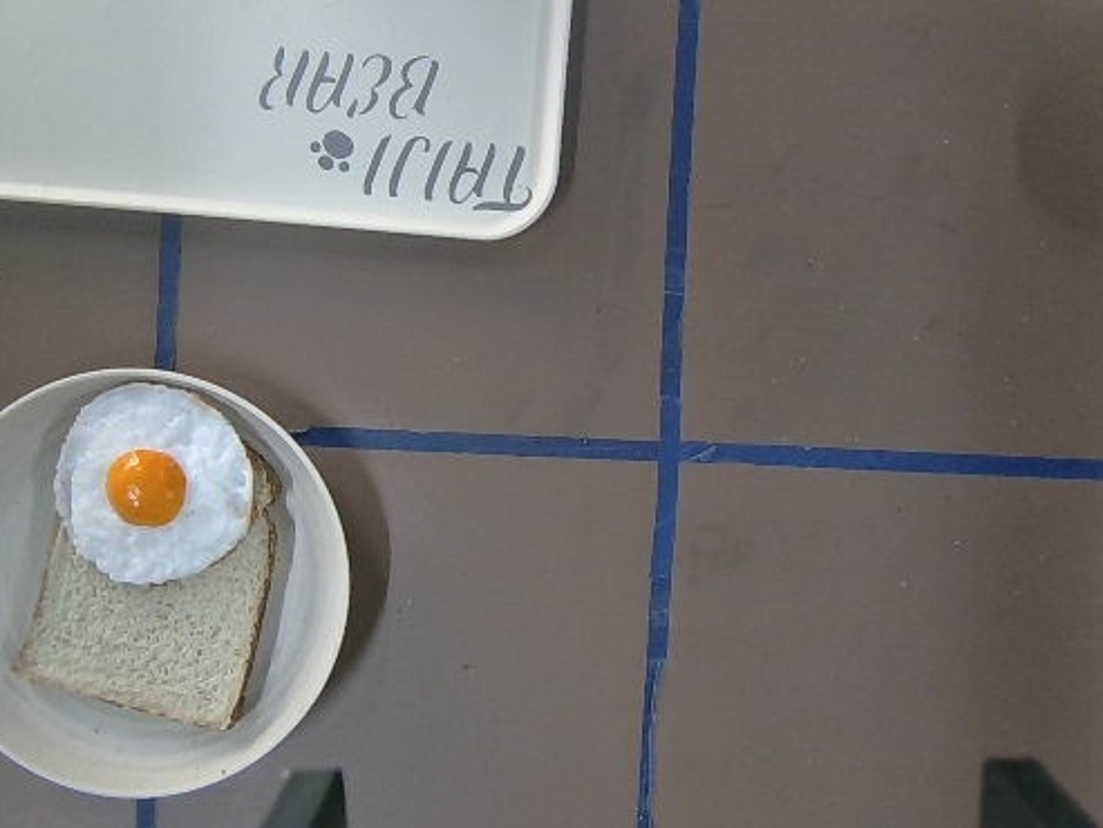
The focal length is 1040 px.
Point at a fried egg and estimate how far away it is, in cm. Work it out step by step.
Position in the image: (155, 466)
Edges: (54, 483), (251, 483)
Size in pixels = 251 - 54 = 197 px
Actual size ≈ 9.2 cm
Depth = focal length × actual size / size in pixels = 1040 × 9.2 / 197 = 48.6 cm
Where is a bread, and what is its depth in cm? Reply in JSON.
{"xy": [164, 647], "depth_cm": 48.8}
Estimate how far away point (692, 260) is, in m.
0.504
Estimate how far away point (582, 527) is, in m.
0.506
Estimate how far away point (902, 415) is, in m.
0.506
